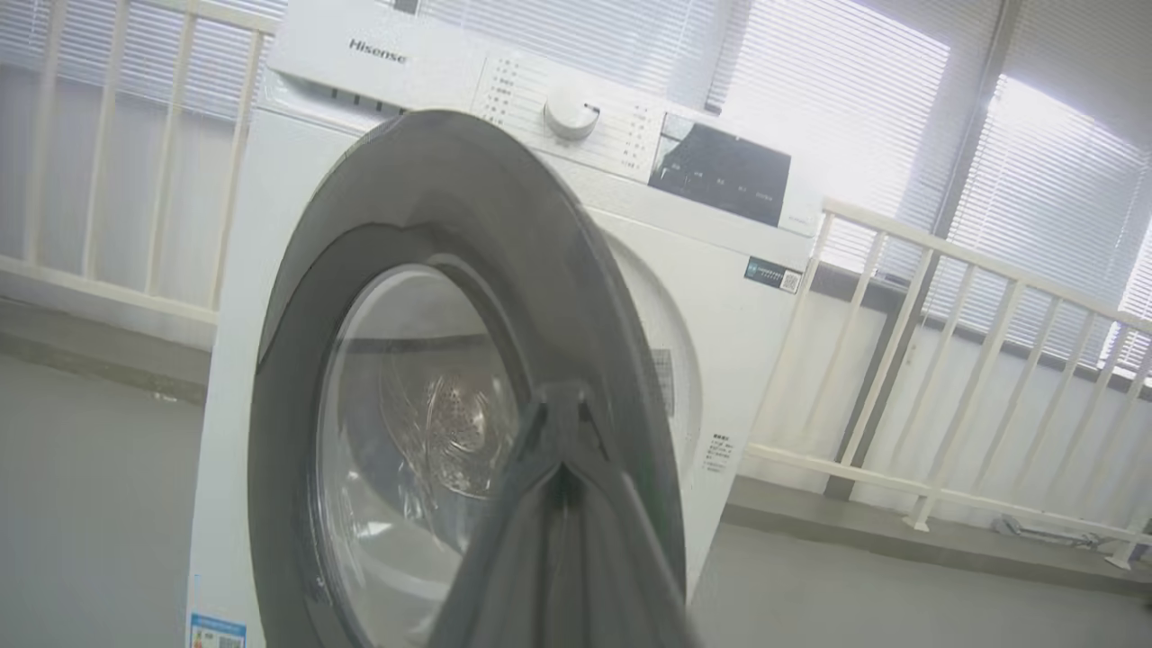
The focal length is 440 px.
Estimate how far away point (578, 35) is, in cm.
140.6
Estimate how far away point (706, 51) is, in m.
1.461
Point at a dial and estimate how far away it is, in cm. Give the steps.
Location: (570, 106)
Endpoints: (550, 92), (590, 132)
Size in pixels = √((590 - 550)² + (132 - 92)²) = 57 px
Actual size ≈ 5.5 cm
Depth = focal length · actual size / size in pixels = 440 · 5.5 / 57 = 42.5 cm
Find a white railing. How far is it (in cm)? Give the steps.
Location: (933, 491)
Endpoints: (944, 500), (1023, 271)
Size in pixels = √((1023 - 944)² + (500 - 271)²) = 242 px
Actual size ≈ 88.2 cm
Depth = focal length · actual size / size in pixels = 440 · 88.2 / 242 = 160.4 cm
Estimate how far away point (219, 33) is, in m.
1.193
